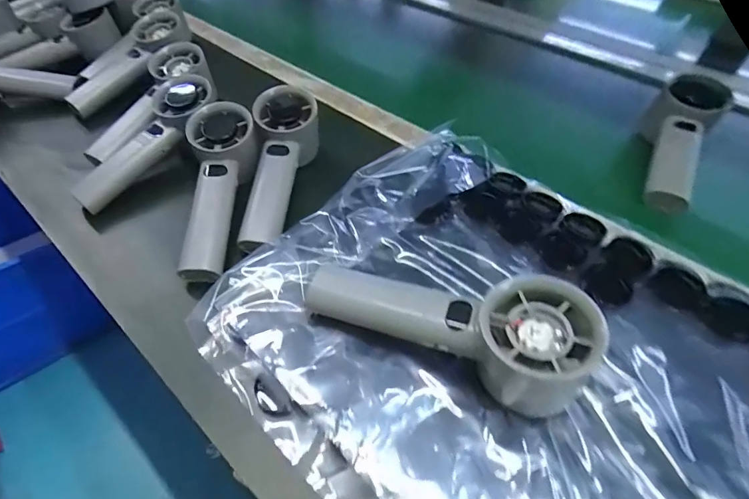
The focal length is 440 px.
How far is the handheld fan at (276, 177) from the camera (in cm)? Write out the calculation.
Opposite edges: (288, 85), (272, 241)
Real size ~ 14.1 cm
Size in pixels = sqrt((288 - 272)**2 + (241 - 85)**2) = 157 px
Depth = focal length * real size / size in pixels = 440 * 14.1 / 157 = 39.5 cm
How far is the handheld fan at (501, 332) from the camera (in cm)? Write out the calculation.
Opposite edges: (315, 270), (577, 397)
Real size ~ 16.2 cm
Size in pixels = sqrt((577 - 315)**2 + (397 - 270)**2) = 291 px
Depth = focal length * real size / size in pixels = 440 * 16.2 / 291 = 24.5 cm
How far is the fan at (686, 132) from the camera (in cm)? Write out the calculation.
Opposite edges: (704, 74), (647, 205)
Real size ~ 13.8 cm
Size in pixels = sqrt((704 - 647)**2 + (205 - 74)**2) = 143 px
Depth = focal length * real size / size in pixels = 440 * 13.8 / 143 = 42.5 cm
